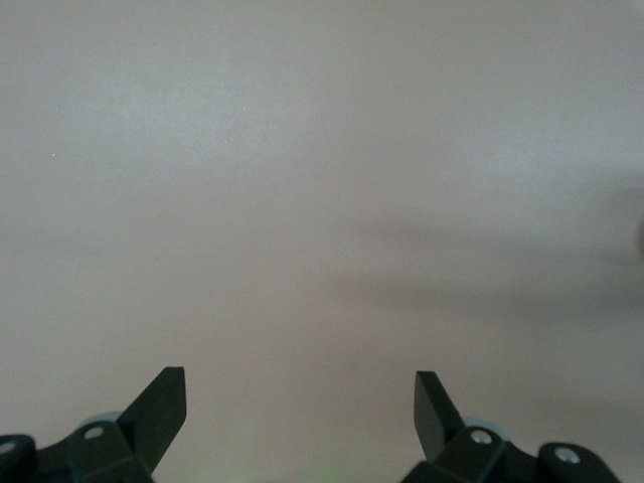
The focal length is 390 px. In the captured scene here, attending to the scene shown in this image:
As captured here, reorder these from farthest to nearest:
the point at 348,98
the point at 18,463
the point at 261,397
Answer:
1. the point at 261,397
2. the point at 348,98
3. the point at 18,463

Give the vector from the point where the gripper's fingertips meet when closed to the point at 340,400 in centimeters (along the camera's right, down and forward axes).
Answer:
(3.6, 19.1, 47.1)

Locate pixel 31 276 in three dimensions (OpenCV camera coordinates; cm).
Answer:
(-45.2, 4.7, 59.5)

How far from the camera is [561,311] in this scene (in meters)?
0.613

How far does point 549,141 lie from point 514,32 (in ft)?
0.529

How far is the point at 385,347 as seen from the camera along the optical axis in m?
0.620

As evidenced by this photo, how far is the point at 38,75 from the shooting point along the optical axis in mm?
545

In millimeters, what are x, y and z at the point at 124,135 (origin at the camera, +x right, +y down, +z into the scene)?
(-291, -160, 560)

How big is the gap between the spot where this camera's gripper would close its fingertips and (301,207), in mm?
434

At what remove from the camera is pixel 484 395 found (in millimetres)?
635

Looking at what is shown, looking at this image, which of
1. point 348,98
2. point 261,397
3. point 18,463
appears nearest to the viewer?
point 18,463

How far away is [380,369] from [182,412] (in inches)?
20.23

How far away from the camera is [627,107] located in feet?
1.841

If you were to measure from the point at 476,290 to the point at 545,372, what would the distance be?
187mm

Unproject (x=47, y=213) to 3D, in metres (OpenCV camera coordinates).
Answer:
(-0.415, -0.048, 0.578)

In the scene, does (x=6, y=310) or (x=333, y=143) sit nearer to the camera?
(x=333, y=143)

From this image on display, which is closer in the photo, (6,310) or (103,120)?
(103,120)

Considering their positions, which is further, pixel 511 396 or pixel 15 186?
pixel 511 396

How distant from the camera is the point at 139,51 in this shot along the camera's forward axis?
541 mm

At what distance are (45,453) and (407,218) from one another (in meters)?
0.529

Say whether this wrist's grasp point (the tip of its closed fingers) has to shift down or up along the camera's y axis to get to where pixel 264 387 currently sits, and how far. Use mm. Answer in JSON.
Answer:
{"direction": "down", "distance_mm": 168}

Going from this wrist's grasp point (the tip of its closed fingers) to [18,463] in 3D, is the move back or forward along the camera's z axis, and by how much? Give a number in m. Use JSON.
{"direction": "back", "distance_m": 0.070}

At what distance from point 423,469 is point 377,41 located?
56.8 centimetres

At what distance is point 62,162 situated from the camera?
56.6 centimetres

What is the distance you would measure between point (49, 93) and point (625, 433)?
3.419ft

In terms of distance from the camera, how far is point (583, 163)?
57.4 cm

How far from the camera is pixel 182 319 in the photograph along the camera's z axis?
1.998ft
